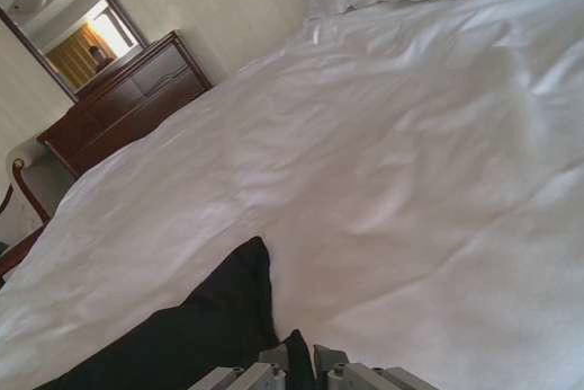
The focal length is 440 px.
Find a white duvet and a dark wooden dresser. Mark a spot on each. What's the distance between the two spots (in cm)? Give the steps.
White duvet: pixel (433, 159), depth ≈ 33.5 cm
Dark wooden dresser: pixel (118, 111), depth ≈ 288.7 cm
Offset across the image ≈ 147.1 cm
Depth offset = 288.7 − 33.5 = 255.2 cm
Total distance = √(offset across the image² + depth offset²) = √(147.1² + 255.2²) = 294.6 cm
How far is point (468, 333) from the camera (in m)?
0.225
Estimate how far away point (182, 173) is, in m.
0.781
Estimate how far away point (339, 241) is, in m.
0.337
